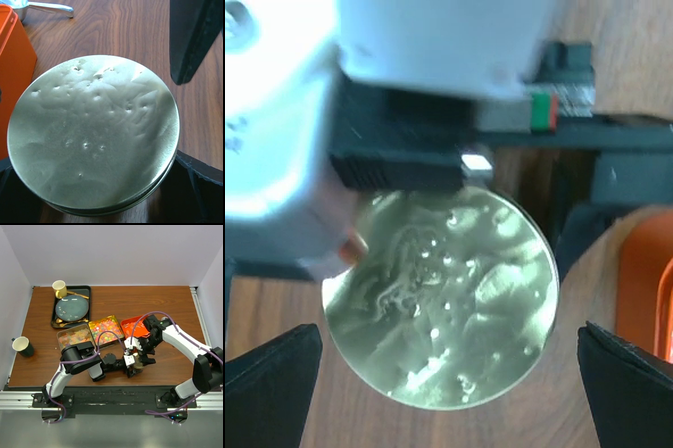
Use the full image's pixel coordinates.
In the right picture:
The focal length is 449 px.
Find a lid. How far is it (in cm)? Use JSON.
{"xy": [441, 299], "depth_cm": 15.1}
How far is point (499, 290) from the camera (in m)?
0.15
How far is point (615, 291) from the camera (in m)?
0.22
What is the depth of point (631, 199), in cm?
10.0
